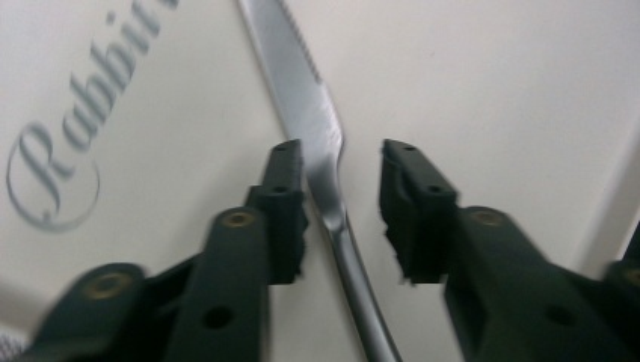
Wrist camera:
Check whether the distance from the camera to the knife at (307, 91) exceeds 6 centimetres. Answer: Yes
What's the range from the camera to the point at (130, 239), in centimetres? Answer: Estimated at 11.9 centimetres.
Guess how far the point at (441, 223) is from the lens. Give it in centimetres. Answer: Looks like 7.9 centimetres.
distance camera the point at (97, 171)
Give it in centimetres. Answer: That's 11.7 centimetres.
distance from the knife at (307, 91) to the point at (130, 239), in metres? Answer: My estimate is 0.086 metres.
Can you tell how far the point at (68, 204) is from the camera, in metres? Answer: Looks like 0.115 metres.
